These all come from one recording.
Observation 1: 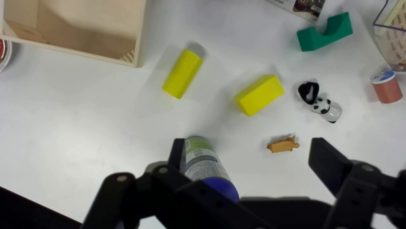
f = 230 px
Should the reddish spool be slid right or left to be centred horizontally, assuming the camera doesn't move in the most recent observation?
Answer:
left
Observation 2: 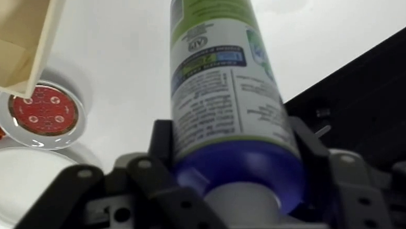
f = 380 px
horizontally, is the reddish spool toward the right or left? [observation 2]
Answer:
left
